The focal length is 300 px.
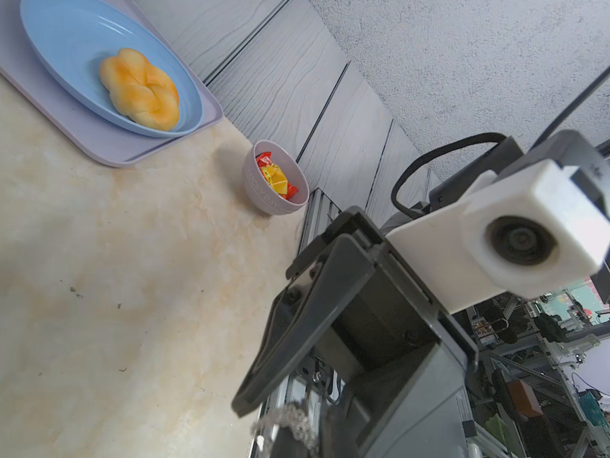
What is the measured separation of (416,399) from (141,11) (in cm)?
64.5

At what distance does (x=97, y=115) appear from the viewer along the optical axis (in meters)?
0.332

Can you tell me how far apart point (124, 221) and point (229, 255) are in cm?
12.6

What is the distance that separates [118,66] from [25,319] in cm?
27.1

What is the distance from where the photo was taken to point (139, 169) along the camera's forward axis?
1.126 feet

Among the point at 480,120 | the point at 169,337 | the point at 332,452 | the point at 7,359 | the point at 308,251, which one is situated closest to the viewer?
the point at 332,452

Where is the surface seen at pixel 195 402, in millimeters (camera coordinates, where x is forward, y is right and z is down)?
(267, -100, 149)

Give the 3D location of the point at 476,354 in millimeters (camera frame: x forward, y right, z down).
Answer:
(152, 88, 61)

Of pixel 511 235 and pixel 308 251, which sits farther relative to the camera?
pixel 308 251

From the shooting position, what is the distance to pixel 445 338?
138mm

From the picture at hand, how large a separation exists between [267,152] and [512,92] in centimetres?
44.6

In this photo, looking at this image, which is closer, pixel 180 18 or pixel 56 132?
pixel 56 132

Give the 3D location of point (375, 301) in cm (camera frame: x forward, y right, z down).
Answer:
(14.7, 3.5, 3.4)

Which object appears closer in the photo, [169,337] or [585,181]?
[585,181]

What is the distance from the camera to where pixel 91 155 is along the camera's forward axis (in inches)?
11.77

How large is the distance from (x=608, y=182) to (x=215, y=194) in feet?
1.300

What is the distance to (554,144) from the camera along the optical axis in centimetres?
9.3

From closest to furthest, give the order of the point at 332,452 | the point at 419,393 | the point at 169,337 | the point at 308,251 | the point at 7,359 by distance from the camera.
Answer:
the point at 332,452
the point at 419,393
the point at 308,251
the point at 7,359
the point at 169,337

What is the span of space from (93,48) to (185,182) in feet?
0.600

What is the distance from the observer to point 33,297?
0.217 m

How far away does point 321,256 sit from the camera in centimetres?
14.5

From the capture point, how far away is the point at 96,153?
29.7 centimetres

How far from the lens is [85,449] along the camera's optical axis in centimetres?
19.7
